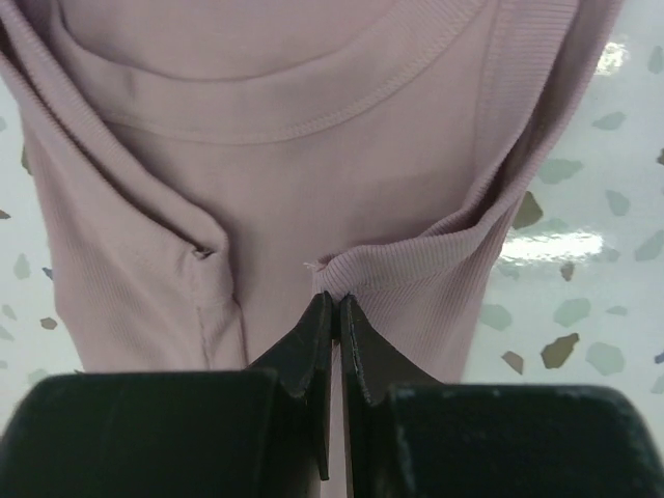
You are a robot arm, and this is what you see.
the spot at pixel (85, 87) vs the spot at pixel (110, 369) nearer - the spot at pixel (85, 87)
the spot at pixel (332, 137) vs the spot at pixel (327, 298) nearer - the spot at pixel (327, 298)
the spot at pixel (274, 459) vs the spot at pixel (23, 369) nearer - the spot at pixel (274, 459)
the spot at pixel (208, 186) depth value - 0.181 metres
